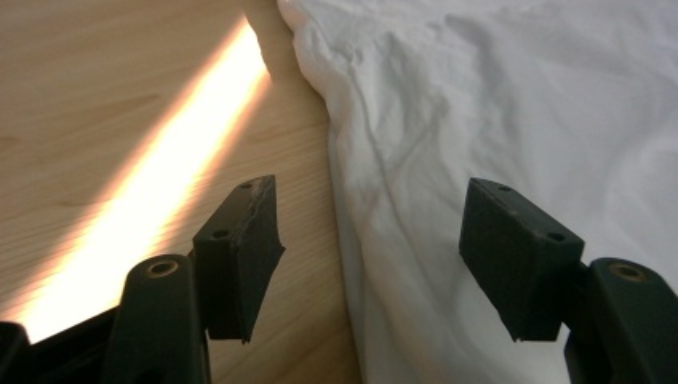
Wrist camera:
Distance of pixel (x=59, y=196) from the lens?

The scene depth at pixel (x=59, y=196) is 0.161 metres.

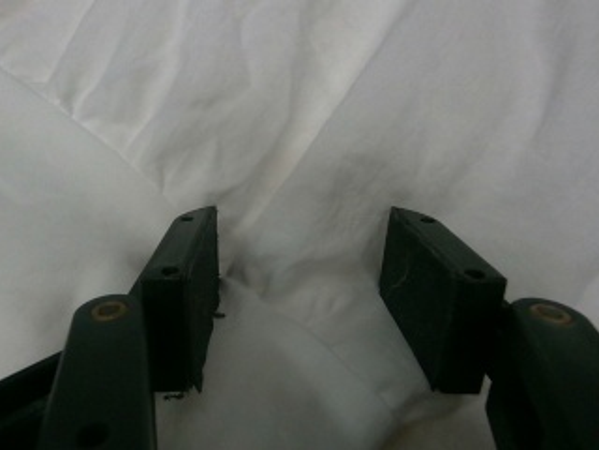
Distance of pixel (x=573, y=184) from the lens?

The scene depth at pixel (x=573, y=184) is 0.114 metres.

